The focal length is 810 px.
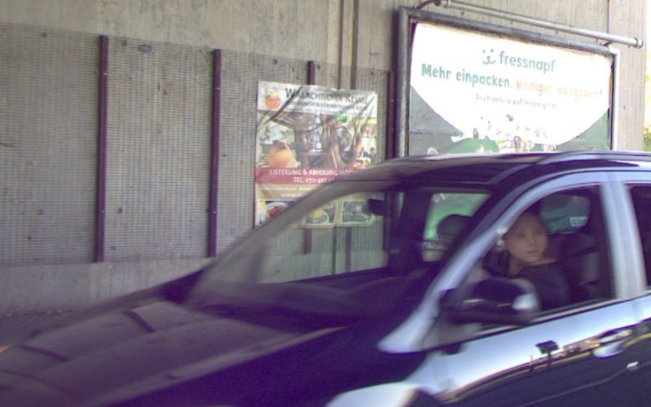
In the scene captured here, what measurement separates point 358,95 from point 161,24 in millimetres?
2237

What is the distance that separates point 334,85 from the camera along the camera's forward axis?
9.09 meters

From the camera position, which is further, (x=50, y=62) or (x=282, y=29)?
(x=282, y=29)

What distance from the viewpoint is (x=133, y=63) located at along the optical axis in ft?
26.3

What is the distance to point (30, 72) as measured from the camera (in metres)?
7.59

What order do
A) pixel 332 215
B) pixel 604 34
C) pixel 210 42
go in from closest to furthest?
pixel 332 215 < pixel 210 42 < pixel 604 34

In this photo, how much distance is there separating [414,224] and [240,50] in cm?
563

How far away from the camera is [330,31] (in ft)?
29.6

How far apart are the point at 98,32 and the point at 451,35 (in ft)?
13.3

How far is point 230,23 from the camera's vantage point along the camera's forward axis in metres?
8.46

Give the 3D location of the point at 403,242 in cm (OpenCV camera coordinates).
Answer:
(30, 14, 311)

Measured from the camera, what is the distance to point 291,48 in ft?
28.8

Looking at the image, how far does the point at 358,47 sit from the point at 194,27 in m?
1.89

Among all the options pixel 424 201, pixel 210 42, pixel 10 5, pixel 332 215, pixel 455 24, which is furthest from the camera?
pixel 455 24

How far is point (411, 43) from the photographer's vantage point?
9.33m

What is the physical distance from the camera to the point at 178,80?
8.23 meters

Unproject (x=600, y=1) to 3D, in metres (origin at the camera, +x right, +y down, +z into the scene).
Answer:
(3.96, -2.82, 11.13)

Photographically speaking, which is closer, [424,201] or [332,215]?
[424,201]

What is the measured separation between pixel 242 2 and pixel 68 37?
1.70 metres

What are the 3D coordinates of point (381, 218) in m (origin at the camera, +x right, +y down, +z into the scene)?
(0.23, 0.06, 3.29)

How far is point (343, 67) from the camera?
9155mm

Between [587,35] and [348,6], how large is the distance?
12.7ft

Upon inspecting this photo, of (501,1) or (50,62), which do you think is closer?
(50,62)
